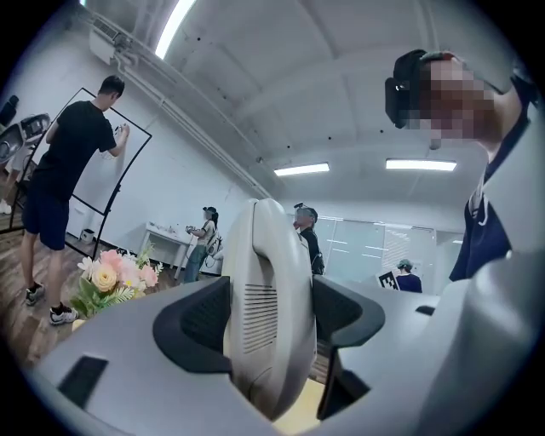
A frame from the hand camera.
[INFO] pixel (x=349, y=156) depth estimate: 9 ft
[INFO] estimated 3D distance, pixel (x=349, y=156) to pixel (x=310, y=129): 4 ft
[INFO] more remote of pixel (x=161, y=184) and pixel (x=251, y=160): pixel (x=251, y=160)
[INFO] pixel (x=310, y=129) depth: 8 ft
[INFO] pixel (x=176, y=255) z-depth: 8 ft
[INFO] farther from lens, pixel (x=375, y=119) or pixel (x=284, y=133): pixel (x=284, y=133)
